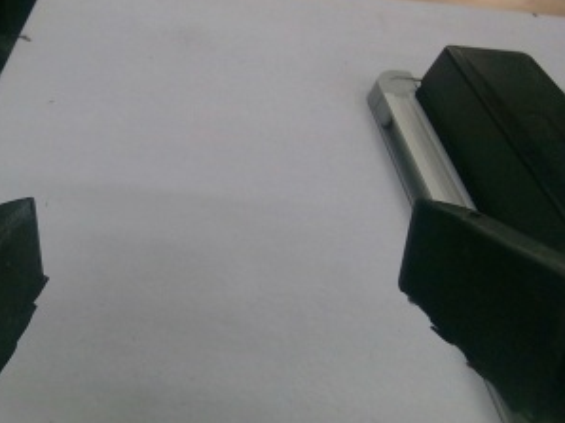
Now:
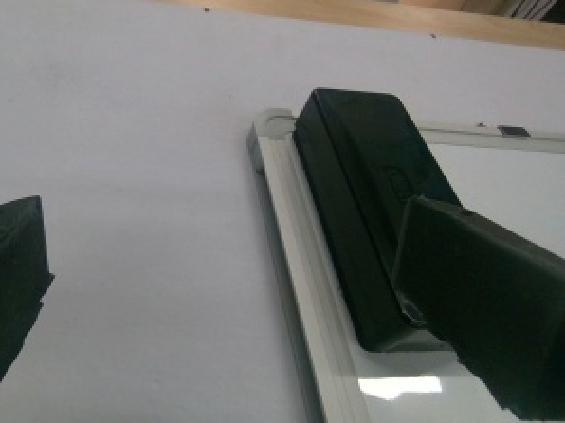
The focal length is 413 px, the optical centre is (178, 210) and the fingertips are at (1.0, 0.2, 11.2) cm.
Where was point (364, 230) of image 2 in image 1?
[518, 162]
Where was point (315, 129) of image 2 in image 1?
[450, 80]
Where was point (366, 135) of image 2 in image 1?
[505, 85]
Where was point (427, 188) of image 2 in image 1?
out of view
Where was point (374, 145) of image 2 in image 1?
[514, 93]
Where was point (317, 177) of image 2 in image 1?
[453, 123]
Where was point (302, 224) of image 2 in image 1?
[438, 168]
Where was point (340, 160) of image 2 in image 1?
[483, 104]
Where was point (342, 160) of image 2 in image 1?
[485, 104]
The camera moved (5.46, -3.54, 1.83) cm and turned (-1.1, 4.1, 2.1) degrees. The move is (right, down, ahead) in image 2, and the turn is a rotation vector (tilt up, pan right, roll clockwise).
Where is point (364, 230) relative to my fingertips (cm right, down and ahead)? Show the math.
Match in image 1: (518, 162)
Lens distortion: small
Corrected for the turn = (518, 162) rotated by (1.1, -4.1, -2.1) degrees = (470, 145)
Shift in x = 470 − 364 = 106 px
Pixels from centre = 470 − 178 = 292 px
Depth = (focal length × move right − pixels from centre × move ahead) / shift = (413 × 5.46 − 292 × 1.83) / 106 = (2254.98 − 534.36) / 106 = 1720.62 / 106 = 16.2 cm
Right of the camera = (x − centre x) × depth / focal length = (364 − 178) × 16.2 / 413 = 7.3 cm
Down from the camera = (y − centre y) × depth / focal length = (230 − 210) × 16.2 / 413 = 0.8 cm
From the fingertips = (right, down, depth) − fingertips = (7.3, 0.8, 16.2) − (1.0, 0.2, 11.2) = (6.3, 0.6, 5.0) cm
Between the fingers? no
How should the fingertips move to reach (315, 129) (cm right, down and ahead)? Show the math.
Match in image 1: (450, 80)
Lens distortion: small
Corrected for the turn = (450, 80) rotated by (1.1, -4.1, -2.1) degrees = (406, 68)
Shift in x = 406 − 315 = 91 px
Pixels from centre = 406 − 178 = 228 px
Depth = (focal length × move right − pixels from centre × move ahead) / shift = (413 × 5.46 − 228 × 1.83) / 91 = (2254.98 − 417.24) / 91 = 1837.74 / 91 = 20.2 cm
Right of the camera = (x − centre x) × depth / focal length = (315 − 178) × 20.2 / 413 = 6.7 cm
Down from the camera = (y − centre y) × depth / focal length = (129 − 210) × 20.2 / 413 = -4.0 cm
From the fingertips = (right, down, depth) − fingertips = (6.7, -4.0, 20.2) − (1.0, 0.2, 11.2) = (5.7, -4.2, 9.0) cm
Between the fingers? no
